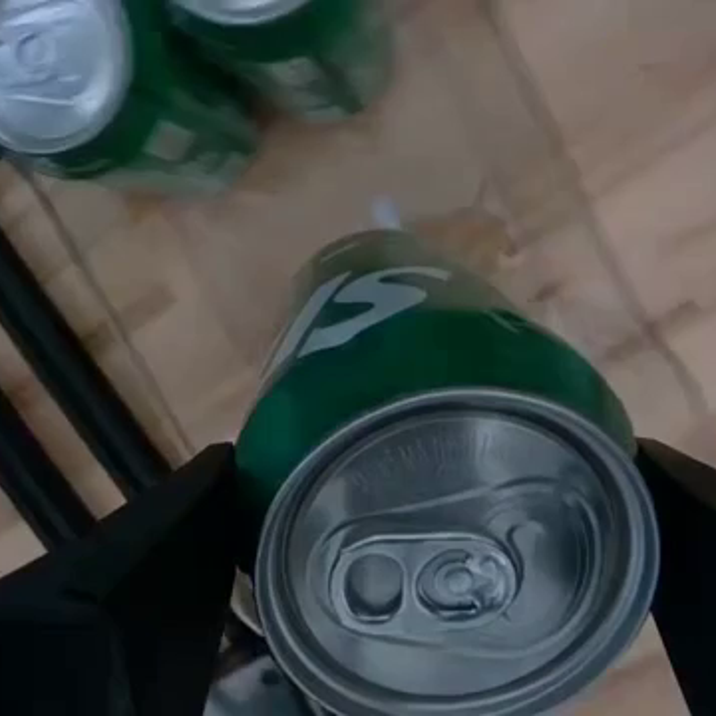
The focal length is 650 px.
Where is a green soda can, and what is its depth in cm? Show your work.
Position in the image: (446, 496)
Endpoints: (245, 501), (633, 448)
Span in pixels = √((633 - 245)² + (501 - 448)²) = 392 px
True span ≈ 5.2 cm
Distance = focal length × true span / span in pixels = 650 × 5.2 / 392 = 8.6 cm
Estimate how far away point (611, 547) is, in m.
0.09
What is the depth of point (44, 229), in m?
0.32
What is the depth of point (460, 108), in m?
0.29
